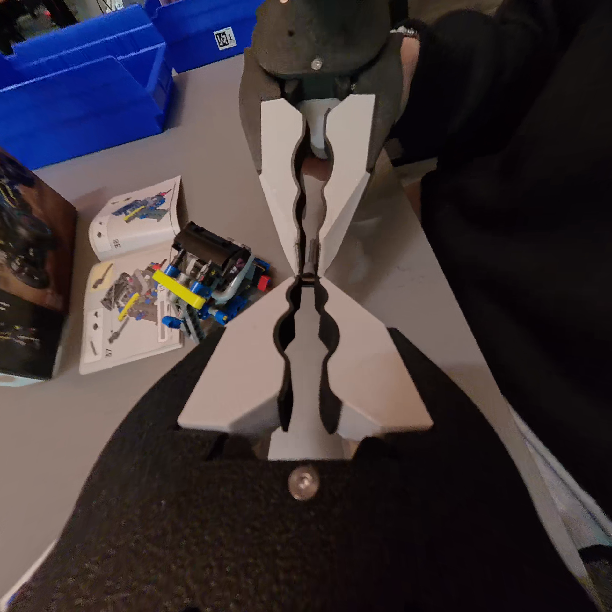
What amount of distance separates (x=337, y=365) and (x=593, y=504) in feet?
0.889

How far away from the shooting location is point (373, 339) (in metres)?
0.092

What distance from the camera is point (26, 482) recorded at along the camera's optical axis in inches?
8.16

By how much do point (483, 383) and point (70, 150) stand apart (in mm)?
656

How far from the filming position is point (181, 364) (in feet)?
0.266

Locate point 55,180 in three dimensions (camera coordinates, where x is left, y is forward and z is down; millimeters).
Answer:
(410, 419, -205)

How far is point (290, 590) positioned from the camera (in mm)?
38

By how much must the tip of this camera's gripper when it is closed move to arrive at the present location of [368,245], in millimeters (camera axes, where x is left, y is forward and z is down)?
(-61, 100, -45)

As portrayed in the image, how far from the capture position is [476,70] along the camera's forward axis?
22.7 cm

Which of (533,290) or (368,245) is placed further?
(368,245)

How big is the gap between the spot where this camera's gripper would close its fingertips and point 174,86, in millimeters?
603

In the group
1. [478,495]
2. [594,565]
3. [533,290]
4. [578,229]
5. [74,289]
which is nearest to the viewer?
[478,495]

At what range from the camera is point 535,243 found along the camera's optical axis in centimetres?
18.8

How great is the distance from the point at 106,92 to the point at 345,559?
0.554 metres

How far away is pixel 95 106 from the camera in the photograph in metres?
0.379

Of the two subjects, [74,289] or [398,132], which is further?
[74,289]

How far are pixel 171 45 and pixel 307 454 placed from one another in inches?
32.32

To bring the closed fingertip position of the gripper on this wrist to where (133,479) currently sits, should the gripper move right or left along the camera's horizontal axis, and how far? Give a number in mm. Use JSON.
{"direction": "left", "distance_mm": 36}

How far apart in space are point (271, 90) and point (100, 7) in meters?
4.344

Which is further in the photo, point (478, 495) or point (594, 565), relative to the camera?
point (594, 565)

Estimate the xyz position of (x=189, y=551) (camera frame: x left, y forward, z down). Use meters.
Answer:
(0.019, 0.042, 0.040)

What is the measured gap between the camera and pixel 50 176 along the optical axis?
42.9 centimetres

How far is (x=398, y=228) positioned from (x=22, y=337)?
364mm

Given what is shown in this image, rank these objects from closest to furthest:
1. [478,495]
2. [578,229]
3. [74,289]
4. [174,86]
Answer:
[478,495] < [578,229] < [74,289] < [174,86]

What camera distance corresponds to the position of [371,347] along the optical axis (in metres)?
0.088

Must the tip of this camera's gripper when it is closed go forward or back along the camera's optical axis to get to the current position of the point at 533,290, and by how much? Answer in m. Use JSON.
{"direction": "forward", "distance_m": 0.033}

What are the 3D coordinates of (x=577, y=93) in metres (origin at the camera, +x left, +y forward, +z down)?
(-0.180, 0.170, -0.141)
